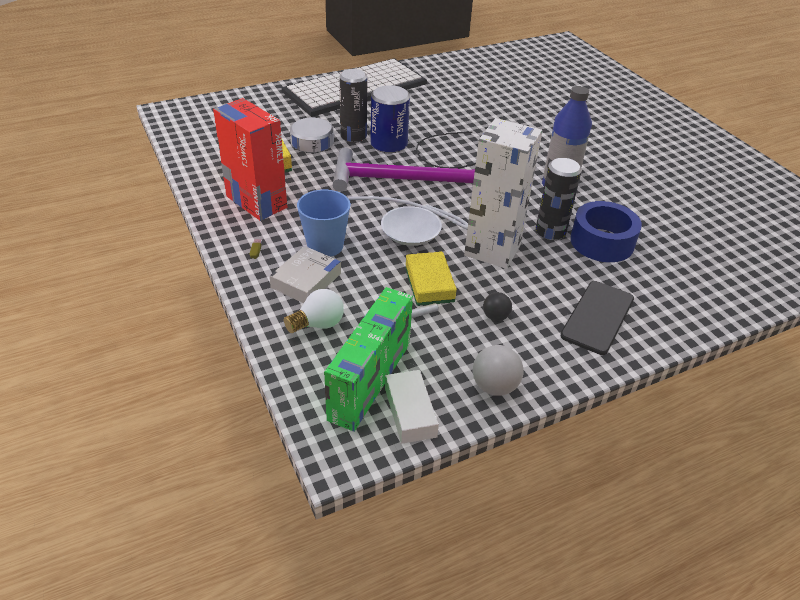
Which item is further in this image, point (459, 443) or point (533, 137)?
point (533, 137)

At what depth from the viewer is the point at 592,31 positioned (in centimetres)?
363.6

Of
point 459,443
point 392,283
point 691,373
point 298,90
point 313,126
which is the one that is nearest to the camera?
point 459,443

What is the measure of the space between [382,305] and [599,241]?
418 millimetres

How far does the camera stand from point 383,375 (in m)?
0.941

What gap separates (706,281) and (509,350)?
16.67 inches

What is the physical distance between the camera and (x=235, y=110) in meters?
1.150

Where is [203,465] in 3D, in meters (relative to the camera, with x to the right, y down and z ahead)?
(-0.453, 0.382, 1.643)

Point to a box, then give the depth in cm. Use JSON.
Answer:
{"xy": [501, 191], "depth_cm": 106.2}

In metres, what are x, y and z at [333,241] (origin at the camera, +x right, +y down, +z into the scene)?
(-0.106, -0.093, 1.130)

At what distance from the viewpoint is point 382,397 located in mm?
943

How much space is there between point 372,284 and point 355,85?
0.442m

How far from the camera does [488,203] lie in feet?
3.560

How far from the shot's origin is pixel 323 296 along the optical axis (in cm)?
100.0

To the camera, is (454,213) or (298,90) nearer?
(454,213)

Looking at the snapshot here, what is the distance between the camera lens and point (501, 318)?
3.406 feet

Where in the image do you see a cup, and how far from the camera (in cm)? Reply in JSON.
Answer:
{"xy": [324, 230], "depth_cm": 110.6}

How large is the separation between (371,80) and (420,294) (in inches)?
28.47

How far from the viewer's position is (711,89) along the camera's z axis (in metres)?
3.194
